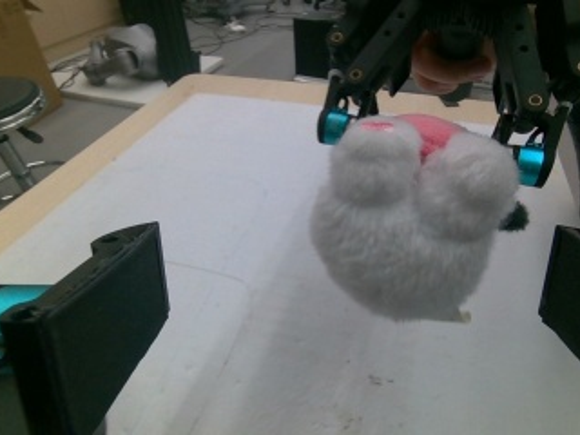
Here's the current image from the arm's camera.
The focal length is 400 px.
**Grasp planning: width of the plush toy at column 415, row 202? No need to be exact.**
4 centimeters.

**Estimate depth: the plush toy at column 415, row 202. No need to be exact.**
10 centimeters.

